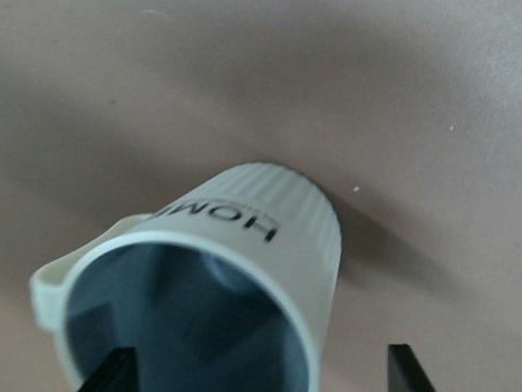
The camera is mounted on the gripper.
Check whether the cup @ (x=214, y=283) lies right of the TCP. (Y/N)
N

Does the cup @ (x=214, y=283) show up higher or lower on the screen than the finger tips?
Higher

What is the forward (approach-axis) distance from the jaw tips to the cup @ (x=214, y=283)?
Roughly 4.9 centimeters

